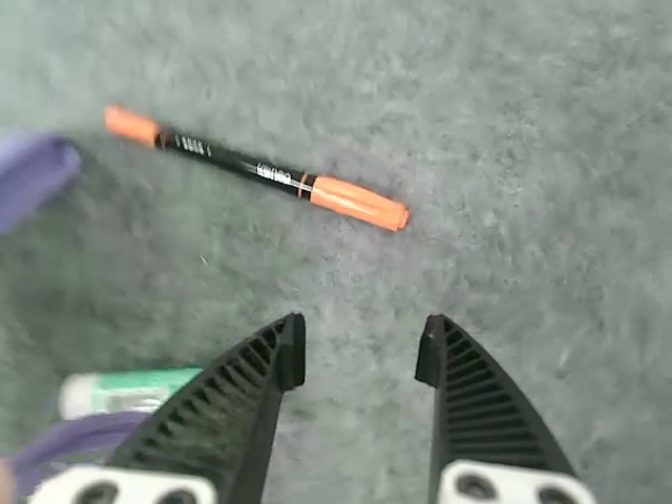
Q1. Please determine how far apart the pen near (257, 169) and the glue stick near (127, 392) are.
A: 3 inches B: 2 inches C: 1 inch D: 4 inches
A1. D: 4 inches

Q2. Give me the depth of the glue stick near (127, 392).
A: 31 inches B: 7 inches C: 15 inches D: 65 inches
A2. B: 7 inches

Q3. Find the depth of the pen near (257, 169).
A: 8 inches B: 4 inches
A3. A: 8 inches

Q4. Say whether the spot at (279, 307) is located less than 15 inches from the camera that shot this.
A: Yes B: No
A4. A: Yes

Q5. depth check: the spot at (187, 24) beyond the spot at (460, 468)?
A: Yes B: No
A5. A: Yes

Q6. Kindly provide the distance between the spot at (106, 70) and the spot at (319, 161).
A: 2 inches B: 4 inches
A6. B: 4 inches

